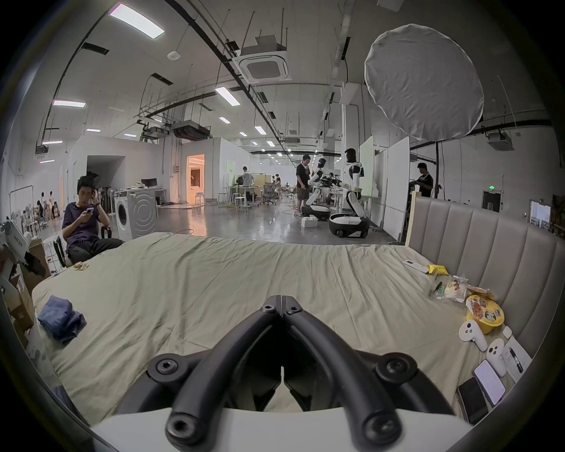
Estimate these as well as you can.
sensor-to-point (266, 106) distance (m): 6.28
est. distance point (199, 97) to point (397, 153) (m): 5.52
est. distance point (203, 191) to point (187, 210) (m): 1.75
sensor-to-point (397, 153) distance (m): 2.35
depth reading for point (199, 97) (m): 3.72
